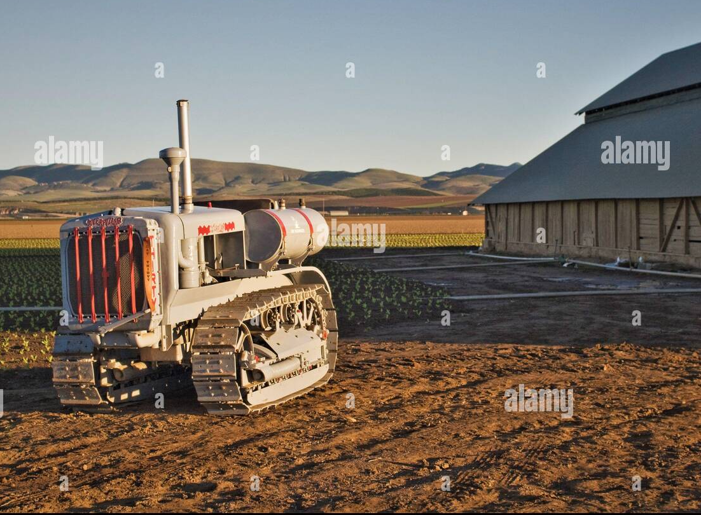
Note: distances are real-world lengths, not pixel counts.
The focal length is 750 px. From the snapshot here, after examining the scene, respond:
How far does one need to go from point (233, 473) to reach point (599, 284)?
1915cm

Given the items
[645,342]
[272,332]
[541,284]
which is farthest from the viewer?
[541,284]

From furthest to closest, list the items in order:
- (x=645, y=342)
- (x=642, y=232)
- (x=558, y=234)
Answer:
(x=558, y=234), (x=642, y=232), (x=645, y=342)

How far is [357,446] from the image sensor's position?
25.7 feet

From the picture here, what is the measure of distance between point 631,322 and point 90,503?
12.7 meters

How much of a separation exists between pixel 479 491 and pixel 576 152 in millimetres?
34886

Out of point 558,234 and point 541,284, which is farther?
point 558,234

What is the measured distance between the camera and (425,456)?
7415mm

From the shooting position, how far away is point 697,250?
27.0 meters

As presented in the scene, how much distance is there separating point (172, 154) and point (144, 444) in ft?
10.7

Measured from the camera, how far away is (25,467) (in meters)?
7.38

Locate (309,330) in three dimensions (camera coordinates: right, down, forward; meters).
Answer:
(-0.60, 1.07, 10.97)

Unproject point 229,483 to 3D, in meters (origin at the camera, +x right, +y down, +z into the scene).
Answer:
(-1.10, 2.05, 6.75)

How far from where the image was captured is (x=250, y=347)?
9169 mm

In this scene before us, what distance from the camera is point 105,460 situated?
7519 millimetres

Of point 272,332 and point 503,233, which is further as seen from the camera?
point 503,233

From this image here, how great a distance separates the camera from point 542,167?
4036 centimetres

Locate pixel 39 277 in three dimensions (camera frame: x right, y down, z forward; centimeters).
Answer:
(-1258, 81, 3022)

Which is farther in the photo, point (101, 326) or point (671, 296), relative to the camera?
point (671, 296)

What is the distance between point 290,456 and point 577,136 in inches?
1470

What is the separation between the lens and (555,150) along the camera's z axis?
4162 centimetres

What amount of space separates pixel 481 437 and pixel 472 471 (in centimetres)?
113

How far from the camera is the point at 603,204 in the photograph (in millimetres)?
32112
